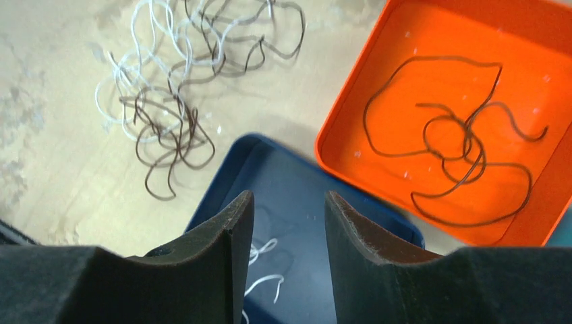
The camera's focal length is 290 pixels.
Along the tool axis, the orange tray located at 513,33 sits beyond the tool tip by 0.171 m.
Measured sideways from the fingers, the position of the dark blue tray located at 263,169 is 0.028 m left.
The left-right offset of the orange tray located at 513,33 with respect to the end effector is 0.199 m right.
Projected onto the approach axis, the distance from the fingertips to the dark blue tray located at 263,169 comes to 0.112 m.
